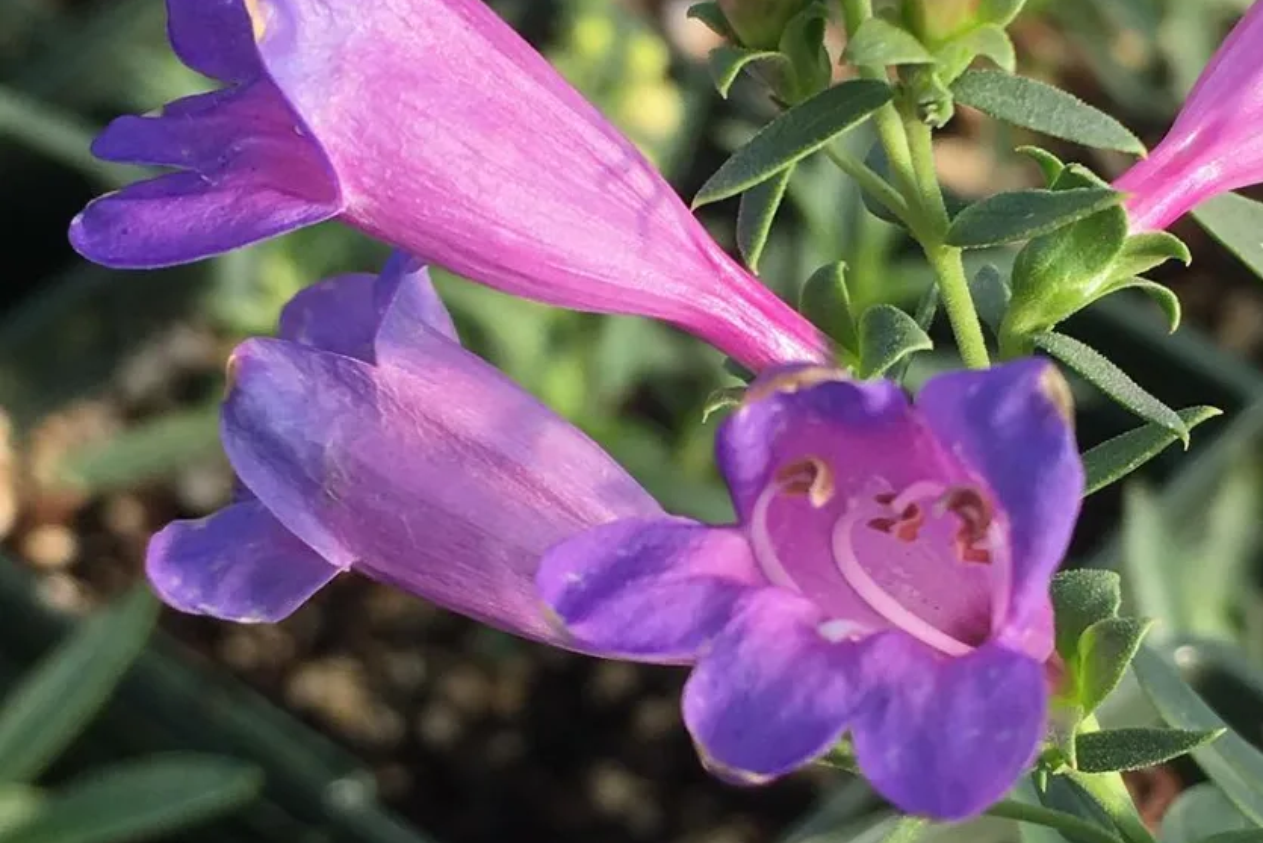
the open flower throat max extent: 0.4 inches
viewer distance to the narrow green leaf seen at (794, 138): 4.3 inches
